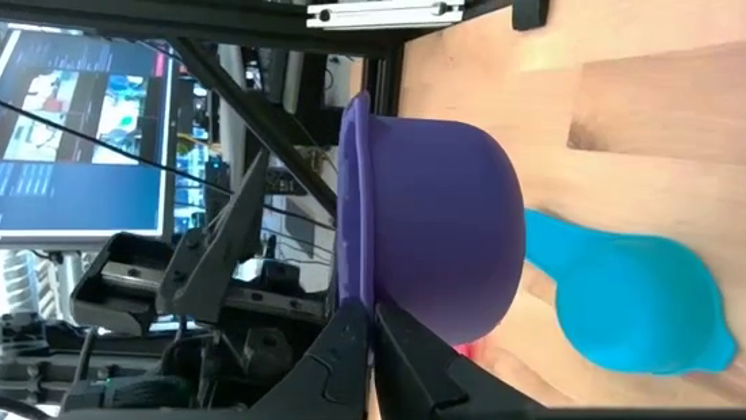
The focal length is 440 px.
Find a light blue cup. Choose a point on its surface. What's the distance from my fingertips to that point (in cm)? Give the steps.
Where the fingertips would meet: pixel (371, 325), depth ≈ 11.0 cm
Light blue cup: pixel (632, 301), depth ≈ 18.3 cm
Ahead = object depth - fingertip depth = 18.3 - 11.0 = 7.3 cm
Right of the fingertips ≈ 11.7 cm
Down from the fingertips ≈ 0.3 cm
Distance = sqrt(ahead^2 + right^2 + down^2) = sqrt(7.3^2 + 11.7^2 + 0.3^2) = 13.8 cm
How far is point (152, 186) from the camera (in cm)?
90.5
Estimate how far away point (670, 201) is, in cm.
19.8
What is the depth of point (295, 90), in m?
0.723
